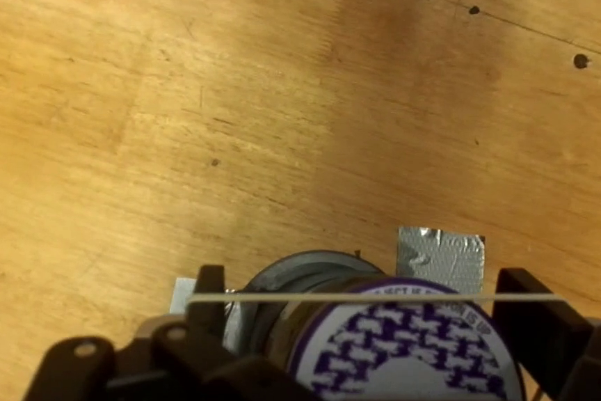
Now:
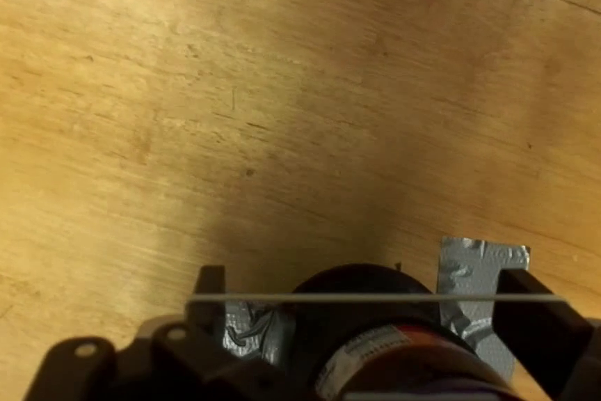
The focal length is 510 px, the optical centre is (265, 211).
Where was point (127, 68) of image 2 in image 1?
[104, 68]
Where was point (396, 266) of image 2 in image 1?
[356, 253]
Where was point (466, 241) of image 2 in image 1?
[422, 230]
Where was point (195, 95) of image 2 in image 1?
[166, 92]
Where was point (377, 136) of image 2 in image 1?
[334, 131]
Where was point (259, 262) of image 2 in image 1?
[222, 247]
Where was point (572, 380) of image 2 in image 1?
on the gripper
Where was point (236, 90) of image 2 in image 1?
[203, 89]
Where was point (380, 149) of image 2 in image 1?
[337, 143]
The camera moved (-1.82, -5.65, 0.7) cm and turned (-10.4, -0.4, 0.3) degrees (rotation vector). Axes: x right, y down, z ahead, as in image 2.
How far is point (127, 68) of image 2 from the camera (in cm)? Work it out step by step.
In image 1: (104, 68)
Lens distortion: small
Corrected for the turn = (104, 68) rotated by (10.4, 0.4, -0.3) degrees = (96, -37)
Shift in y = -37 − 68 = -105 px
Pixels from centre = -37 − 211 = -248 px
Depth = (focal length × move down − pixels from centre × move ahead) ÷ shift = (510 × (-5.65) − (-248) × 0.7) ÷ (-105) = (-2881.5 − (-173.6)) ÷ (-105) = -2707.9 ÷ (-105) = 25.8 cm
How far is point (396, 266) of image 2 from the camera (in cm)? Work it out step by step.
In image 1: (356, 253)
Lens distortion: small
Corrected for the turn = (356, 253) rotated by (10.4, 0.4, -0.3) degrees = (360, 160)
Shift in y = 160 − 266 = -106 px
Pixels from centre = 160 − 211 = -51 px
Depth = (focal length × move down − pixels from centre × move ahead) ÷ shift = (510 × (-5.65) − (-51) × 0.7) ÷ (-106) = (-2881.5 − (-35.7)) ÷ (-106) = -2845.8 ÷ (-106) = 26.8 cm
